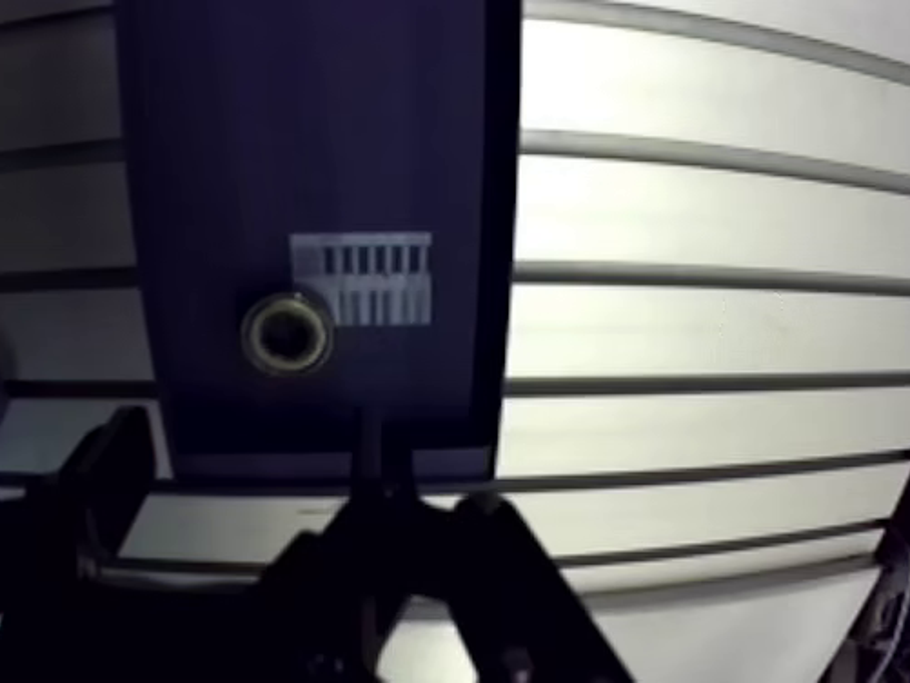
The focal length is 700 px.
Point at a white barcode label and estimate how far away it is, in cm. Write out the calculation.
Position in the image: (365, 269)
Edges: (295, 279), (431, 279)
Span in the image = 431 - 295 = 136 px
Physical span ≈ 5.0 cm
Depth = focal length × physical span / span in the image = 700 × 5.0 / 136 = 25.7 cm
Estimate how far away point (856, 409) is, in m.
0.293
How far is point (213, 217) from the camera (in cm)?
24.1
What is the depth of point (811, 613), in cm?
34.2
